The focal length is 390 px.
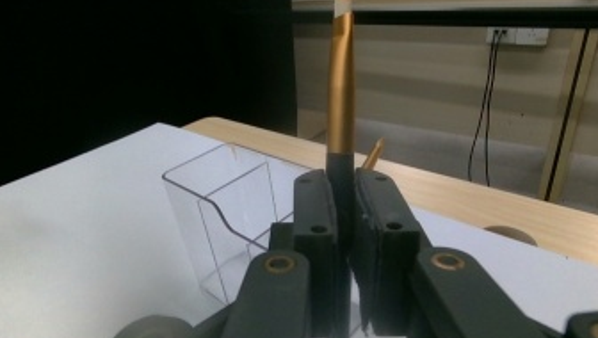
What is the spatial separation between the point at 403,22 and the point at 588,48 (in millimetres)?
568

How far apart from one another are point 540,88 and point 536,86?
12 millimetres

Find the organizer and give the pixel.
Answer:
(228, 225)

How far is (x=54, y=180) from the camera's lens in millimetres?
503

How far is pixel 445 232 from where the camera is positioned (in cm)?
33.0

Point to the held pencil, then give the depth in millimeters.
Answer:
(340, 100), 90 millimeters

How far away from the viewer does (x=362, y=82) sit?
5.321 feet

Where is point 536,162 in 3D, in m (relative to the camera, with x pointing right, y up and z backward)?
(0.834, 0.021, -1.335)

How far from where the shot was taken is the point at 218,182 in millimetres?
286

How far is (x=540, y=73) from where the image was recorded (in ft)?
3.95

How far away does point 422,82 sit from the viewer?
1.45 meters

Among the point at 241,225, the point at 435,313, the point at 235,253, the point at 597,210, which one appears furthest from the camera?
the point at 597,210

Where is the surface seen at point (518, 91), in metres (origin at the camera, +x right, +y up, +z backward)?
(0.724, 0.255, -1.261)

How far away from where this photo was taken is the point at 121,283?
321 millimetres

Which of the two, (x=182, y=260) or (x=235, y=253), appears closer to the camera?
(x=235, y=253)

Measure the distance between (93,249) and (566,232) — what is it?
0.44 m

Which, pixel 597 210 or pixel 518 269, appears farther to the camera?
pixel 597 210

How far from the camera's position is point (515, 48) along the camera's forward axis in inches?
47.73

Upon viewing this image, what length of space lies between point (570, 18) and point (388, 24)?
417 mm
